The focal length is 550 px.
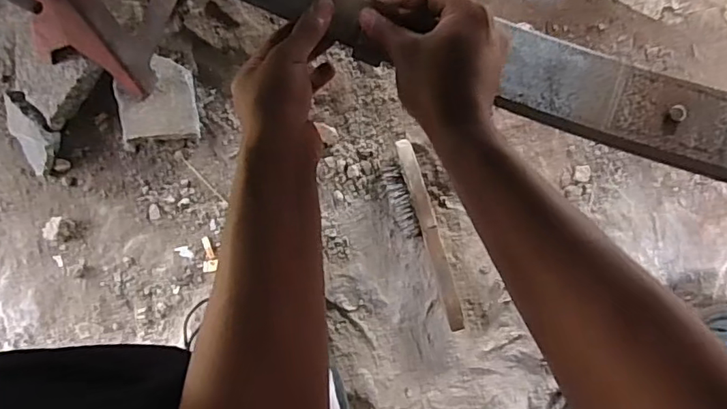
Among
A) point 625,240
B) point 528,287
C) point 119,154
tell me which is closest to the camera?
point 528,287

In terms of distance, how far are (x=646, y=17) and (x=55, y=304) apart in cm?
87.1

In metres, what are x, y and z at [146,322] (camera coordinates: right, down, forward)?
(-0.293, 0.160, 0.739)

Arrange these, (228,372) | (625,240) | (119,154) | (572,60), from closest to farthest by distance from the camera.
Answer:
(228,372) < (572,60) < (625,240) < (119,154)

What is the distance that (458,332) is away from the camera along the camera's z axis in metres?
0.687

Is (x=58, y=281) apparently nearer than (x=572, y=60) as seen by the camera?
No

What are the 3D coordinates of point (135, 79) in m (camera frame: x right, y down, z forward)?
(-0.287, -0.157, 0.688)

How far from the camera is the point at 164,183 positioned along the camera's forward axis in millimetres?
748

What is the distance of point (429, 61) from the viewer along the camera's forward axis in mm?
381

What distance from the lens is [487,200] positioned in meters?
0.354

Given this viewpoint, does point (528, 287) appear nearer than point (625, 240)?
Yes

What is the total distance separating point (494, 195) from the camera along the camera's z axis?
352 millimetres

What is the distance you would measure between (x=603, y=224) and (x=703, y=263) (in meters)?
0.120

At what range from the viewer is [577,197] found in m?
0.689

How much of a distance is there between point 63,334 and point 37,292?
0.069 meters

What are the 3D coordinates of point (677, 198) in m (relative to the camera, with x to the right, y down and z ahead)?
(0.384, -0.008, 0.669)

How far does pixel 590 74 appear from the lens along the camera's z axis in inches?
18.02

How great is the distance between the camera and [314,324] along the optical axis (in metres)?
0.347

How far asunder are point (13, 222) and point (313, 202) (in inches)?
23.07

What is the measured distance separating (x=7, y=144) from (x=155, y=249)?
10.46 inches

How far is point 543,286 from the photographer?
0.332 metres

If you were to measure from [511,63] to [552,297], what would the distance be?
0.726ft

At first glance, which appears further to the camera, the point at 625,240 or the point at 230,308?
the point at 625,240
